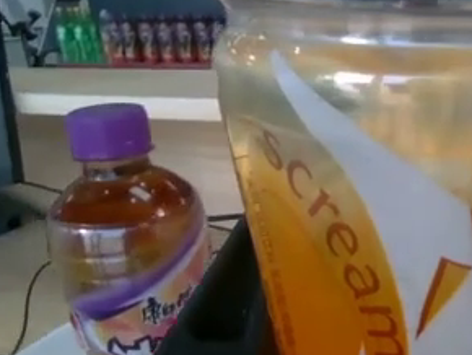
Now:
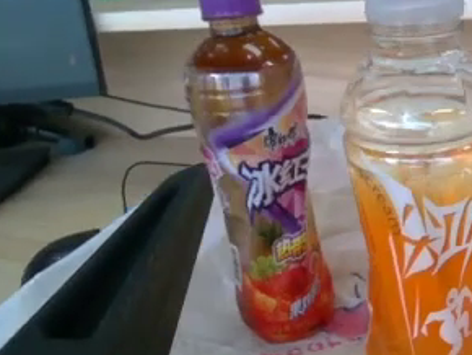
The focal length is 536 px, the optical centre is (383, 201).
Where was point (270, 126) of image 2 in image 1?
[152, 296]
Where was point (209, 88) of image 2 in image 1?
[74, 249]
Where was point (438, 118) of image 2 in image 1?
hidden
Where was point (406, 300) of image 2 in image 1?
out of view
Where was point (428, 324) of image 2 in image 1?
out of view
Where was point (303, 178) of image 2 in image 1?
hidden
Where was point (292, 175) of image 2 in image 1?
hidden
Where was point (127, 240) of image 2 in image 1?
on the gripper
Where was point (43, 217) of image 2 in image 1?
out of view
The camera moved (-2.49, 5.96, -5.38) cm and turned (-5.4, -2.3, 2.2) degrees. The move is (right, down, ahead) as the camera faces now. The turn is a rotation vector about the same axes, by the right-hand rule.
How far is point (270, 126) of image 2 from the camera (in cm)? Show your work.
Same point in image 1: (152, 296)
Lens distortion: small
Corrected for the turn = (152, 296) rotated by (5.4, 2.3, -2.2) degrees = (183, 252)
Parallax in y = 252 - 126 = 126 px
Pixels from centre = 252 - 201 = 51 px
Depth = (focal length * move down - pixels from centre * move ahead) / parallax = (536 * 5.96 - 51 * (-5.38)) / 126 = (3194.56 - (-274.38)) / 126 = 3468.94 / 126 = 27.5 cm
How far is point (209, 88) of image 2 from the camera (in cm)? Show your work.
Same point in image 1: (74, 249)
Lens distortion: small
Corrected for the turn = (74, 249) rotated by (5.4, 2.3, -2.2) degrees = (105, 209)
Parallax in y = 209 - 88 = 121 px
Pixels from centre = 209 - 201 = 8 px
Depth = (focal length * move down - pixels from centre * move ahead) / parallax = (536 * 5.96 - 8 * (-5.38)) / 121 = (3194.56 - (-43.04)) / 121 = 3237.6 / 121 = 26.8 cm
